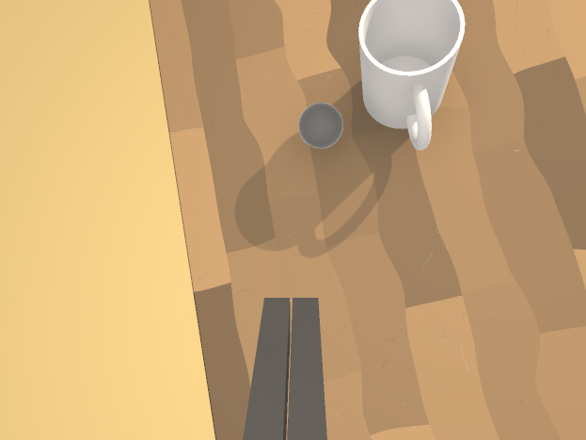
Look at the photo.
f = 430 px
Query: How far from the camera would you say the mug seen at (409, 43) is, in inches? A rough figure will do. Return JSON.
Result: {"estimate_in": 15}
Query: Camera distance of the spot at pixel (373, 52), in inches? A rough figure will do. Return JSON.
Result: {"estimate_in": 14}
Query: How far off is the ball seen at (321, 125) from whoever took this picture, in inches? A rough figure will do. Return JSON.
Result: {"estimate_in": 14}
Query: I want to know how far the spot at pixel (203, 243) is from the camera. Use inches. A rough figure will do. Return JSON.
Result: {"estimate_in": 16}
